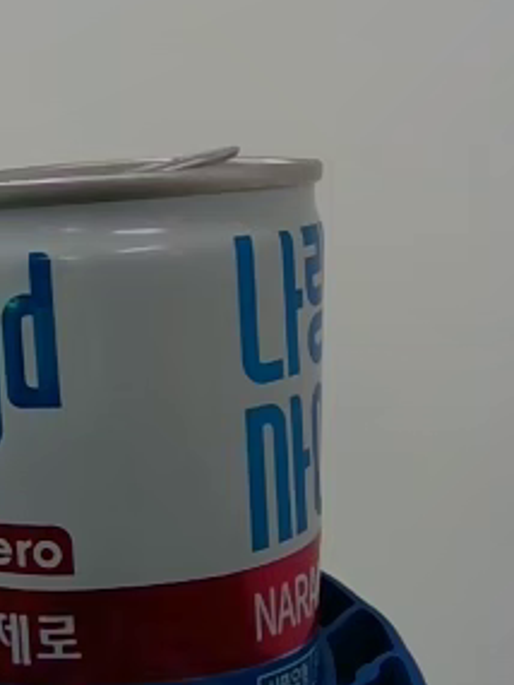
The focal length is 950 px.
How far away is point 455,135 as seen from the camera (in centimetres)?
40.1

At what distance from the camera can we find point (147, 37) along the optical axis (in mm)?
498

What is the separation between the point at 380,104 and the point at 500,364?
0.402 ft

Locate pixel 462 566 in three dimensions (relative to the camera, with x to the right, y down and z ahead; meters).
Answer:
(0.089, 0.098, 0.433)

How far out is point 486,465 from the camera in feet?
1.372

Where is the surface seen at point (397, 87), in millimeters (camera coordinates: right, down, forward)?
(60, -110, 413)

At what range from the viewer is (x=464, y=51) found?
0.390 m

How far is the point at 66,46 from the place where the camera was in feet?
1.774

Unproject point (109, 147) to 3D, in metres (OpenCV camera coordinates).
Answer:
(-0.084, -0.111, 0.528)

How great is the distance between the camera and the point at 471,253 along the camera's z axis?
0.406 metres

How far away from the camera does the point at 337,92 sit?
431 mm

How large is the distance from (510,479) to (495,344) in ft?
0.186

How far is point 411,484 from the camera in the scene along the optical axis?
0.443m

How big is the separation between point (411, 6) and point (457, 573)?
246 mm

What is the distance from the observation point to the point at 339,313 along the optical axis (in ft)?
1.481
